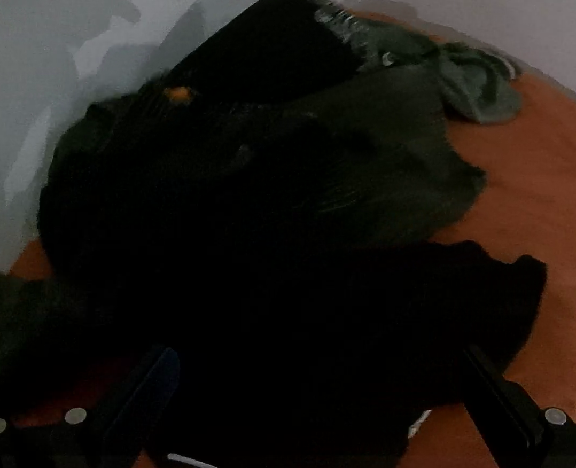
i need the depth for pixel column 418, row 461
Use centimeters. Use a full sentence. Measured from the camera, pixel column 418, row 461 is 22.1cm away.
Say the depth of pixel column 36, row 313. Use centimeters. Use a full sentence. The camera is separated from pixel column 36, row 313 by 22.9cm.
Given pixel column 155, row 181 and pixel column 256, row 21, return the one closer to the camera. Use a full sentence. Out of pixel column 155, row 181 and pixel column 256, row 21, closest to the camera is pixel column 155, row 181.
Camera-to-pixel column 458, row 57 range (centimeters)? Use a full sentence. In camera coordinates, pixel column 458, row 57 has a depth of 57.6cm.
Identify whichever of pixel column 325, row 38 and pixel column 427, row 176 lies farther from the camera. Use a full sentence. Between pixel column 325, row 38 and pixel column 427, row 176, the greater distance from the camera belongs to pixel column 427, row 176.
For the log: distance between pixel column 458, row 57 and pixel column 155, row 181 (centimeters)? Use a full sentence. The distance from pixel column 458, row 57 to pixel column 155, row 181 is 65.9cm.
